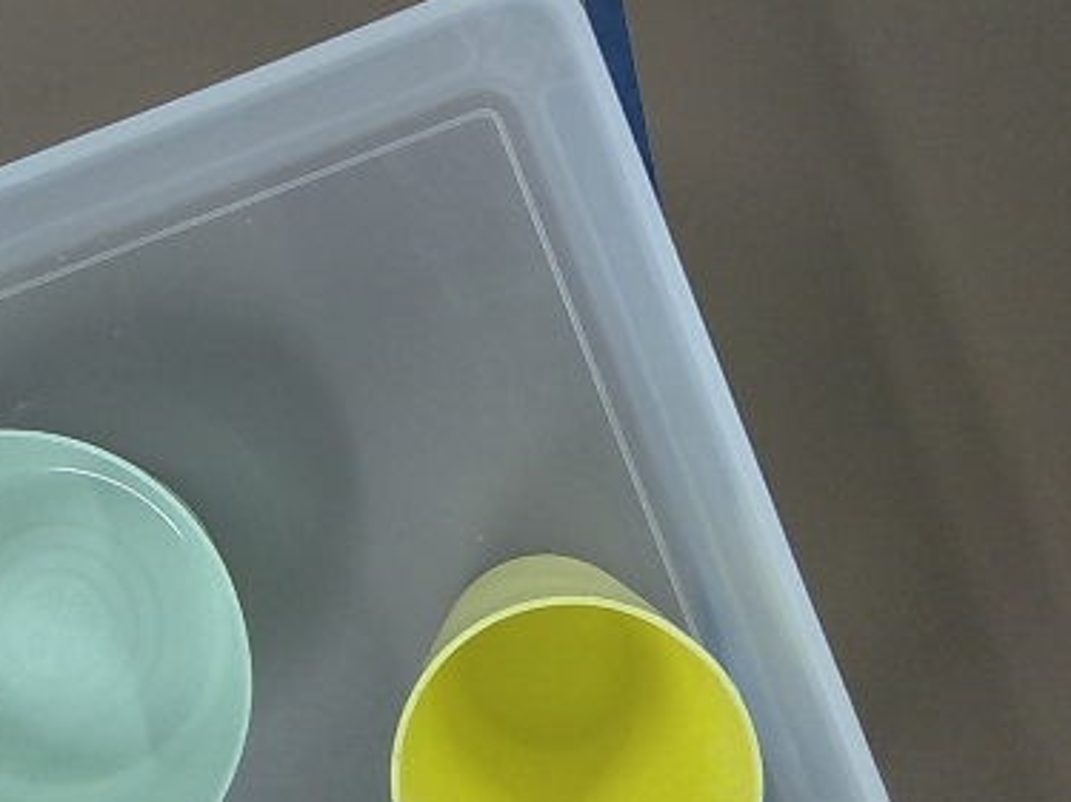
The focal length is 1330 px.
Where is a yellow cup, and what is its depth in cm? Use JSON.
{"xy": [575, 754], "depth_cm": 34.1}
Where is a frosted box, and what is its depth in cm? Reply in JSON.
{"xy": [315, 261], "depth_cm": 36.6}
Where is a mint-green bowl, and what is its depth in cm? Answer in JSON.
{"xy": [12, 652], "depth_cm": 36.2}
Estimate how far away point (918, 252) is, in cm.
35.9
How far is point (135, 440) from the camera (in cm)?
36.7
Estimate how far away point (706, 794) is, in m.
0.30
